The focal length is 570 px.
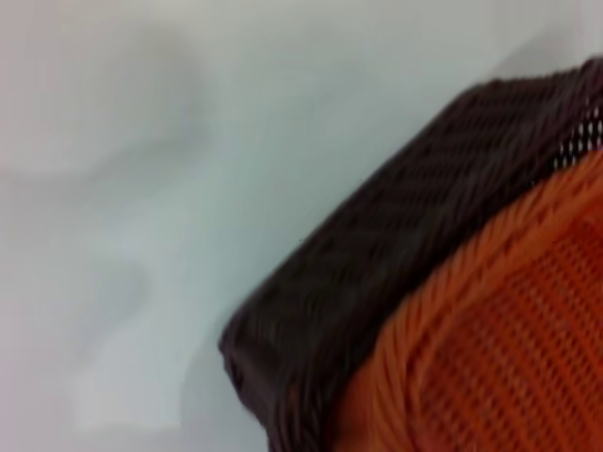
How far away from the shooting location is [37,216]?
222 millimetres

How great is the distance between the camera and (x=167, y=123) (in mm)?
241

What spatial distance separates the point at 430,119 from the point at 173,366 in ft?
0.606

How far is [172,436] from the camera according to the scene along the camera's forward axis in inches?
10.67

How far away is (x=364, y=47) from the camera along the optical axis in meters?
0.283

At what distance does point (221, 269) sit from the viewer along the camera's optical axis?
0.874 feet

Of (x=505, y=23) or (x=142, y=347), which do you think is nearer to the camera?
(x=142, y=347)

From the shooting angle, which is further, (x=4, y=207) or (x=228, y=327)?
(x=228, y=327)

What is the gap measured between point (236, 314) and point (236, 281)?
1.6 cm

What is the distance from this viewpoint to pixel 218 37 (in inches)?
9.63

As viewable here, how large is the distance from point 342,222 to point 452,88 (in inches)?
4.17

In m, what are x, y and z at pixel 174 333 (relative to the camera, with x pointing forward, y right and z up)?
(0.261, -0.061, -0.049)

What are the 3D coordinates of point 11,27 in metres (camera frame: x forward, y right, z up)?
(0.206, -0.106, 0.072)

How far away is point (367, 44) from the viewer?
0.283 metres

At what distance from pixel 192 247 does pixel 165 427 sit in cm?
8.6

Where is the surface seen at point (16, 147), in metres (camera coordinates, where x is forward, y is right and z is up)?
(0.214, -0.108, 0.030)

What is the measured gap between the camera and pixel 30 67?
0.211 metres

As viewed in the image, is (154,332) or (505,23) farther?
(505,23)

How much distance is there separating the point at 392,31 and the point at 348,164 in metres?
0.070

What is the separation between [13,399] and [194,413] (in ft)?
0.262

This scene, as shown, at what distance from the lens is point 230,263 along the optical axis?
26.8cm
